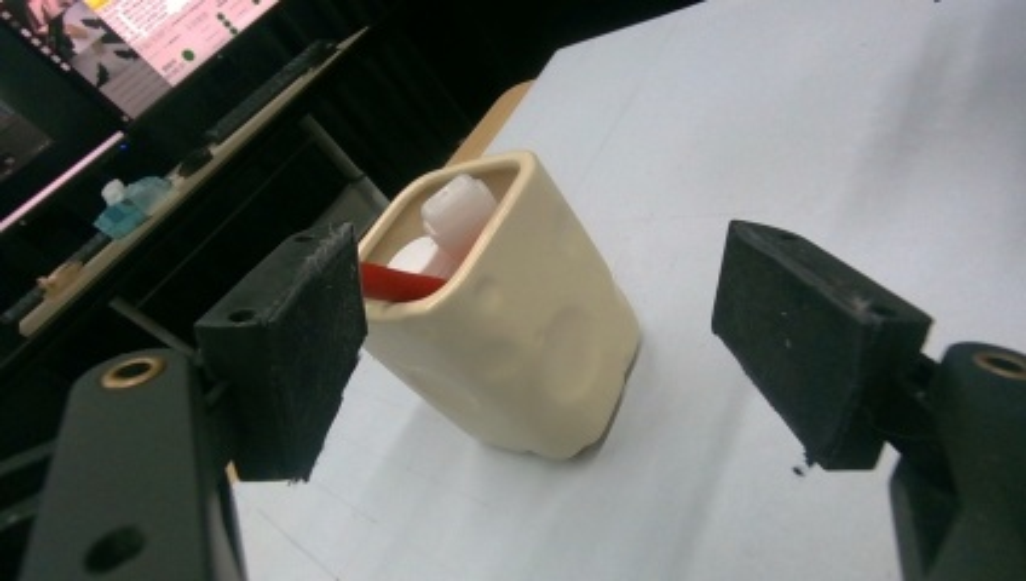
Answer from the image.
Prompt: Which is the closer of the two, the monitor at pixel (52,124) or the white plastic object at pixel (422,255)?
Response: white plastic object

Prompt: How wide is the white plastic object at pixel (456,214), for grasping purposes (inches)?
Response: 1.0

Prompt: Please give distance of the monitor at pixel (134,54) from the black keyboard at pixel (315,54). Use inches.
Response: 17.2

